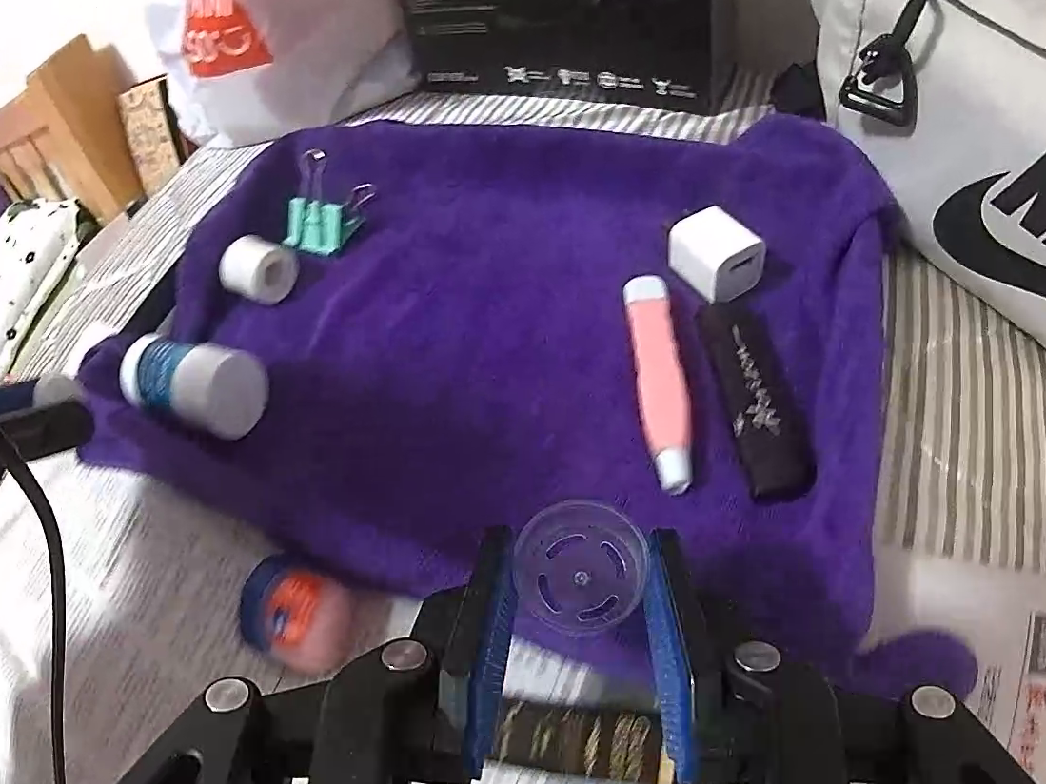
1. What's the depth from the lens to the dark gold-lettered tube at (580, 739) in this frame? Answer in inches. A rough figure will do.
6 inches
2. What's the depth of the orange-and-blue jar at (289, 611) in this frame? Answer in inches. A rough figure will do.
6 inches
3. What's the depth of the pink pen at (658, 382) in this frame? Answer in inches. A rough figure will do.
8 inches
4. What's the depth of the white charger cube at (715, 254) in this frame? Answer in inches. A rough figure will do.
8 inches
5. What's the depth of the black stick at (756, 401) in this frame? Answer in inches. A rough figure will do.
8 inches
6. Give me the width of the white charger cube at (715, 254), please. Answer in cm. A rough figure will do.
4 centimetres
